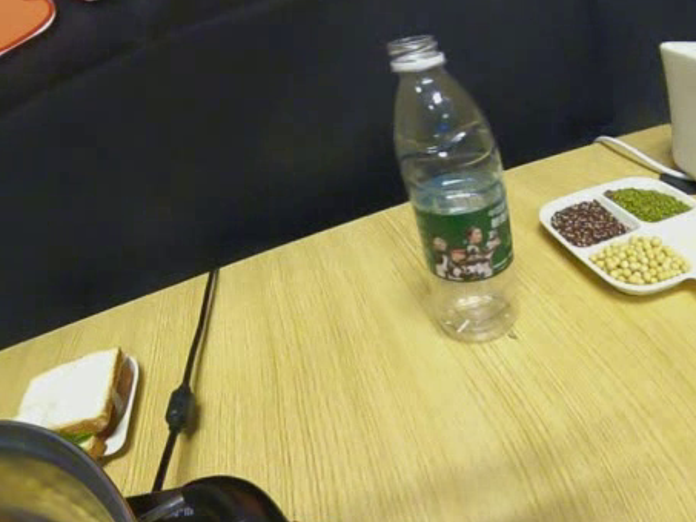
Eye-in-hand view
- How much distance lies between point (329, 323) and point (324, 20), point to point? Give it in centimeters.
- ~38.9 cm.
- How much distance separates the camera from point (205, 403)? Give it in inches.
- ~14.8 in.
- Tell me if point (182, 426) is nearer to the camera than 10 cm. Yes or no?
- No.
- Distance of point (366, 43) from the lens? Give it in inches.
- ~21.5 in.
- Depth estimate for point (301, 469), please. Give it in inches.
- ~11.6 in.
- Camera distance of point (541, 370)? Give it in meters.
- ~0.315 m.
